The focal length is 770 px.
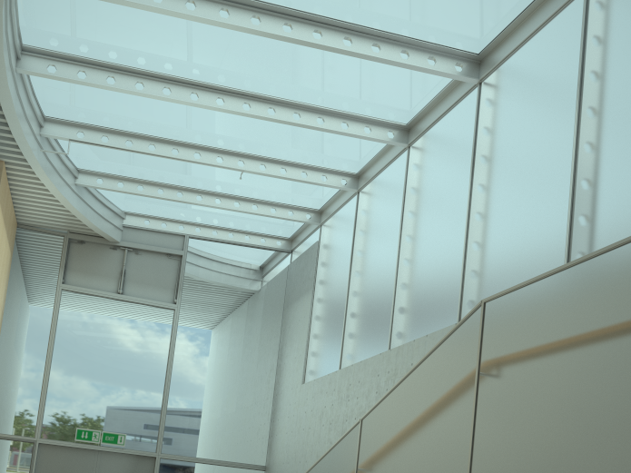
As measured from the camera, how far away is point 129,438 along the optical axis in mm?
12730

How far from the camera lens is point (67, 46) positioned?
28.6 feet

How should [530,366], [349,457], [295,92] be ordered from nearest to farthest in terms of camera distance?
[530,366] < [349,457] < [295,92]

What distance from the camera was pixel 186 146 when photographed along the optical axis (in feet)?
35.8

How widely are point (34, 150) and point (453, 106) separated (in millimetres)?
5130

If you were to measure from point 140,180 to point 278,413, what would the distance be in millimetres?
4444

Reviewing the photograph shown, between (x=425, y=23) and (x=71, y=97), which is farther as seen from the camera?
(x=71, y=97)

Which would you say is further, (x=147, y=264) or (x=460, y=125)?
(x=147, y=264)

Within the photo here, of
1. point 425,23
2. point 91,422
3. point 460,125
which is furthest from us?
point 91,422

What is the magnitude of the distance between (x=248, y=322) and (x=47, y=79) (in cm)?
592

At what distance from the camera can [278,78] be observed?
9.08 meters

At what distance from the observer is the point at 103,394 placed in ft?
42.1

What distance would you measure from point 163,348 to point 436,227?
6489 millimetres

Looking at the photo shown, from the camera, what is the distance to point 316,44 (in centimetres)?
793

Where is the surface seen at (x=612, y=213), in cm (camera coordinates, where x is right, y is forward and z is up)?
(213, 574, 15)

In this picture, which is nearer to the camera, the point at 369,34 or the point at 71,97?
the point at 369,34

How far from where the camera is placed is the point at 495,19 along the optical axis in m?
7.81

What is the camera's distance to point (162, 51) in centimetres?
868

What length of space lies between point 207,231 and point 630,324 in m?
11.8

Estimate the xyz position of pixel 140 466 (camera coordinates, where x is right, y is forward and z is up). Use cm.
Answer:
(-301, 1268, -386)

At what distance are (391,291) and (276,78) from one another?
272cm

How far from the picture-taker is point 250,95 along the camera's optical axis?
9.45 meters

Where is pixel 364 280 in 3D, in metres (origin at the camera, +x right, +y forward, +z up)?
(0.66, 10.50, -0.59)
